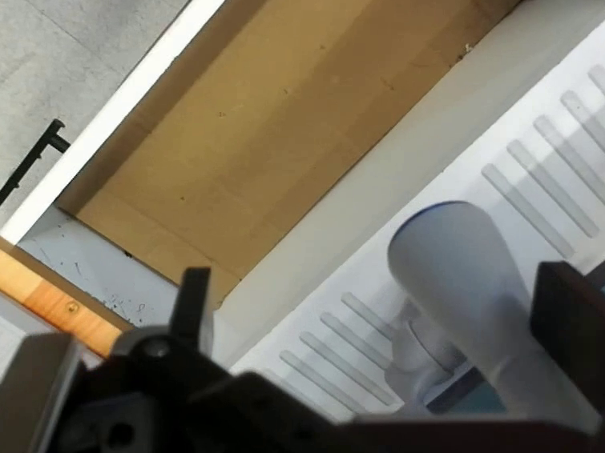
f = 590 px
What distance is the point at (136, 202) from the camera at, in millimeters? Its depth is about 401 mm.
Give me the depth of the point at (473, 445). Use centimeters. About 9.3 cm.
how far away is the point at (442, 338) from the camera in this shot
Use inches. Around 11.9 in.
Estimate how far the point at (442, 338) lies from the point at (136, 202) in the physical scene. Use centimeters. Best guess: 22.3 cm.
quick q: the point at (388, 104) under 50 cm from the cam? Yes
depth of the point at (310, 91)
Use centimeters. It's roughly 39.0 cm from the lens.
